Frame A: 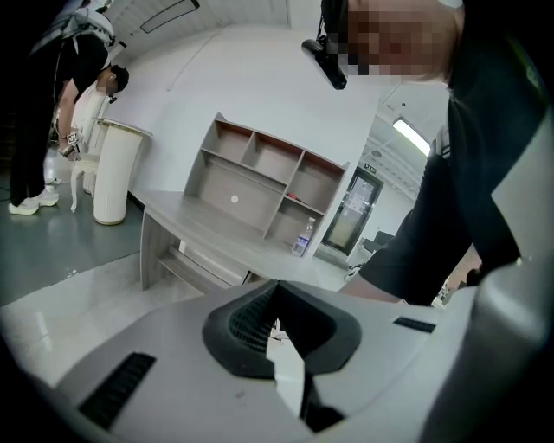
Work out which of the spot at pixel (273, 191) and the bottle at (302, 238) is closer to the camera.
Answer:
The bottle at (302, 238)
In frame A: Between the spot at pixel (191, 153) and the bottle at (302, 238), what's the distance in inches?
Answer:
39.4 inches
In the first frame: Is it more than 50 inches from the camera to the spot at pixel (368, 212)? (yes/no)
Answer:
Yes
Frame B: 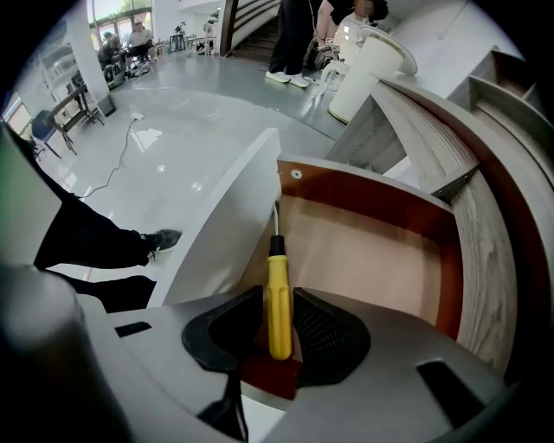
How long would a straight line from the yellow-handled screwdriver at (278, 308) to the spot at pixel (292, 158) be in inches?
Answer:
5.3 inches
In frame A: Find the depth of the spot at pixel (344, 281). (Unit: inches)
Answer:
98.8 inches
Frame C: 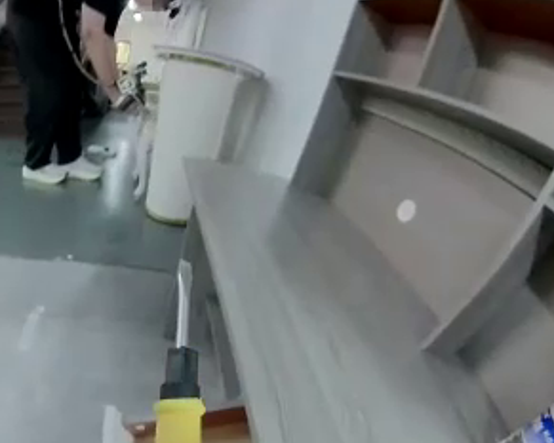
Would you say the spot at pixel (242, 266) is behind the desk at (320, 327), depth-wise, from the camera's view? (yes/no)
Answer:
Yes
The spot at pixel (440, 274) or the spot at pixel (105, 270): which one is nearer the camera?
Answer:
The spot at pixel (440, 274)
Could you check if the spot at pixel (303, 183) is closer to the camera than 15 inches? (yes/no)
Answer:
No
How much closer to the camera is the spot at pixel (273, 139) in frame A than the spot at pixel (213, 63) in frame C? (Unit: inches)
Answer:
16.2 inches
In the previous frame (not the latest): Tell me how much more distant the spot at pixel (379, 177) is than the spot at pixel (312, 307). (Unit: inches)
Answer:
0.9 inches
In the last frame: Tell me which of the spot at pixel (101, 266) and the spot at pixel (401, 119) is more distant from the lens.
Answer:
The spot at pixel (101, 266)
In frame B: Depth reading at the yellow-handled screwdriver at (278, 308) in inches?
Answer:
3.8 inches
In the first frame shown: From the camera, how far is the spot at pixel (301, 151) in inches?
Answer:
25.7 inches
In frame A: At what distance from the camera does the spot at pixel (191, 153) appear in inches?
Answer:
32.3 inches
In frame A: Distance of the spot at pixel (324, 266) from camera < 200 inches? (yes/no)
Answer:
Yes
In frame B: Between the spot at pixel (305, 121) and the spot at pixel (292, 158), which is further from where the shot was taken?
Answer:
The spot at pixel (305, 121)
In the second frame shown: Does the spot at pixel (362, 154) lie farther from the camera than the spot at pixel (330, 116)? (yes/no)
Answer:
No
